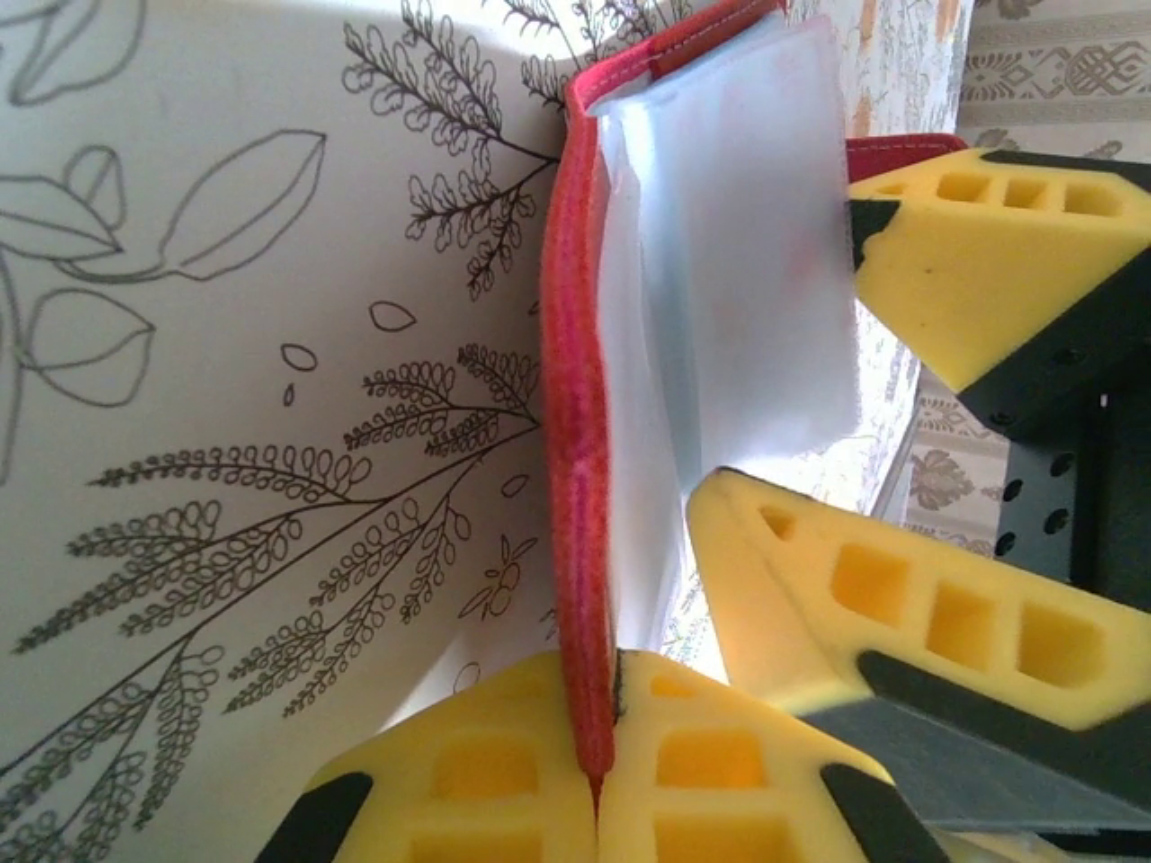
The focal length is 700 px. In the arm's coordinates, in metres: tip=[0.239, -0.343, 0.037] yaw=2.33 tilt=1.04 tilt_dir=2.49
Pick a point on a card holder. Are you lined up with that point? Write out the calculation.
Card holder: at (696, 304)
Spot straight below the gripper: (463, 640)
Error right in the picture: about 0.056 m
Error up in the picture: about 0.043 m
Picture right, in the arm's axes = (cos(yaw), sin(yaw)) = (cos(2.33), sin(2.33)) = (-0.688, 0.725)
Picture up, in the arm's axes = (-sin(yaw), cos(yaw)) = (-0.725, -0.688)
Move = error right * picture right + error up * picture up = 0.056 * (-0.688, 0.725) + 0.043 * (-0.725, -0.688) = (-0.070, 0.011) m
New position = tip + move = (0.239, -0.343) + (-0.070, 0.011) = (0.169, -0.332) m
Distance to move = sqrt((-0.070)^2 + 0.011^2) = 0.071 m
Lined up (within 0.02 m)? 0.071 >= 0.02, so no
